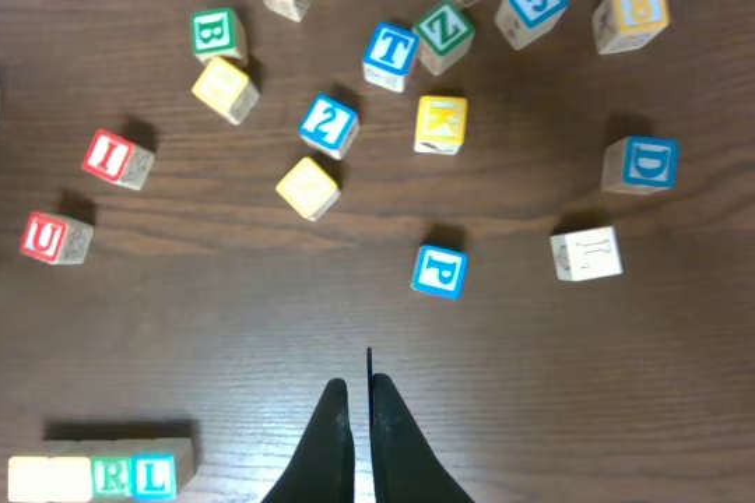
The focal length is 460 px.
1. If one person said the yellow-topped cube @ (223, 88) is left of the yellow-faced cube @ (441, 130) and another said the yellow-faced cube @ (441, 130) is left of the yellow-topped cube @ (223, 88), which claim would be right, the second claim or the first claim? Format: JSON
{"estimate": "the first claim"}
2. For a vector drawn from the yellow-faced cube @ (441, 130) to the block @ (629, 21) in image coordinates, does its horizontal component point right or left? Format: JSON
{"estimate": "right"}
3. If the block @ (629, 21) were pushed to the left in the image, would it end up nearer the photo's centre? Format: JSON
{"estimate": "yes"}
